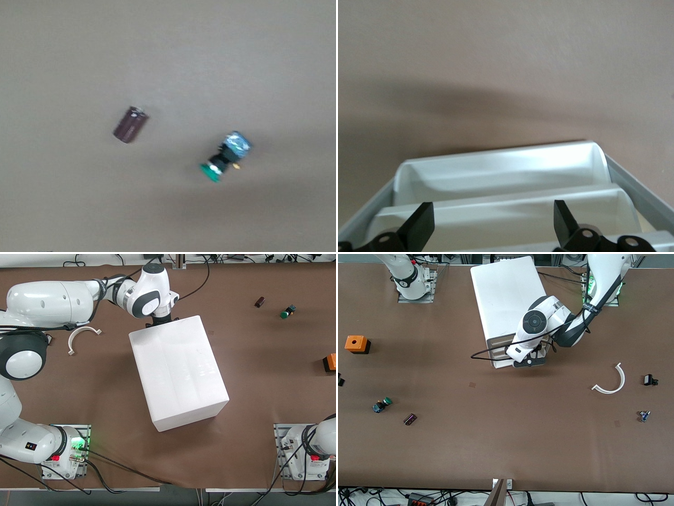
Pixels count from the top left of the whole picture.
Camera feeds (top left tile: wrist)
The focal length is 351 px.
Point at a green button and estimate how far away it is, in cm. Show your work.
Location: (222, 159)
Edge pixels: (210, 177), (245, 138)
Size in the image = √((245 − 210)² + (177 − 138)²) = 52 px
Physical size ≈ 7.7 cm
Distance = focal length × physical size / size in the image = 351 × 7.7 / 52 = 52.0 cm
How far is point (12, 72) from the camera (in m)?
0.56
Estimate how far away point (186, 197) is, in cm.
55.0
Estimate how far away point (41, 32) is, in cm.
54.8
